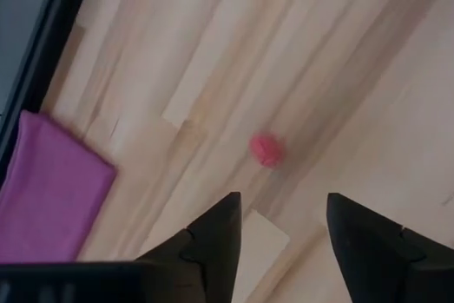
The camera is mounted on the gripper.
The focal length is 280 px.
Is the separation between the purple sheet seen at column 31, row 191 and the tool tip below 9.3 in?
no
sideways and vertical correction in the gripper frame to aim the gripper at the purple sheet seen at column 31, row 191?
10.0 in to the left and 3.1 in down
